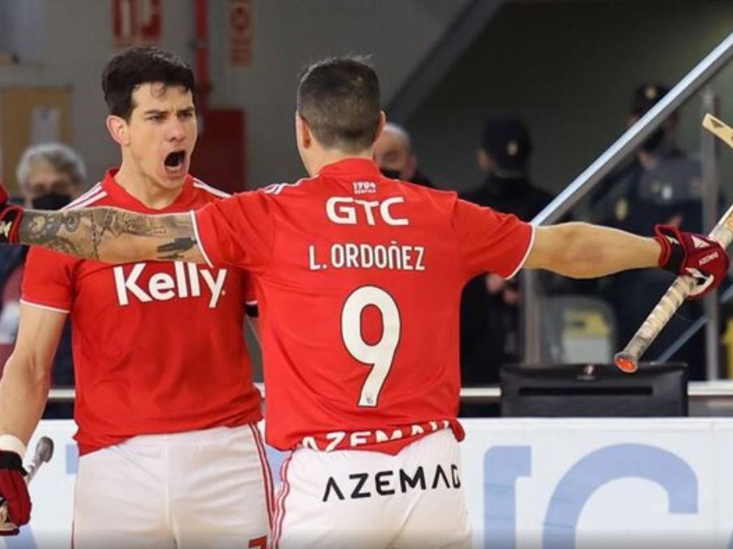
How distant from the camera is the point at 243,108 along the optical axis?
28.7 m

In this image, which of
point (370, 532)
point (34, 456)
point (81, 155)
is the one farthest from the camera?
point (81, 155)

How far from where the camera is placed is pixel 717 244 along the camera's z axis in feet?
37.3

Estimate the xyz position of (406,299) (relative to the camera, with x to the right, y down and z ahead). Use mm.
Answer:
(93, 58, 10485)

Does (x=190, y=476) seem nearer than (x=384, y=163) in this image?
Yes

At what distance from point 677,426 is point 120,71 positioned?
255cm

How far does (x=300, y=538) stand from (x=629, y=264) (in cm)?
121

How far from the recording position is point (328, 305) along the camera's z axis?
34.2ft

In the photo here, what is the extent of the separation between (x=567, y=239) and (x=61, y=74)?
54.3 feet

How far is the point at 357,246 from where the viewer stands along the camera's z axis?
10.5 meters

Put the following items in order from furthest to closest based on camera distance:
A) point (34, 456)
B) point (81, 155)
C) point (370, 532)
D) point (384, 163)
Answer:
point (81, 155) > point (384, 163) > point (34, 456) > point (370, 532)

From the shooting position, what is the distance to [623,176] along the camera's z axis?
21225 mm

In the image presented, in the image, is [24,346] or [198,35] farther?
[198,35]

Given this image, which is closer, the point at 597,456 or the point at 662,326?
the point at 662,326

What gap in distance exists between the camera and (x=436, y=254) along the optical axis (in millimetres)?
10602

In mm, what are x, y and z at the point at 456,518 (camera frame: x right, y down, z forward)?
(211, 572, 10634)

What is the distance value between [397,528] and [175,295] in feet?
4.83

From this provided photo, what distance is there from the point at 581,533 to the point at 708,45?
16.2m

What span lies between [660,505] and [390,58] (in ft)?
49.4

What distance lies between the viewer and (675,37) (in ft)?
98.7

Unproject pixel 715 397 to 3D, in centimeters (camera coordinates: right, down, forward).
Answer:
(118, 42, 1543)

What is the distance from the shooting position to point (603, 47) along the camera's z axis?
30.6 m

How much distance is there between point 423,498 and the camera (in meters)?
10.5
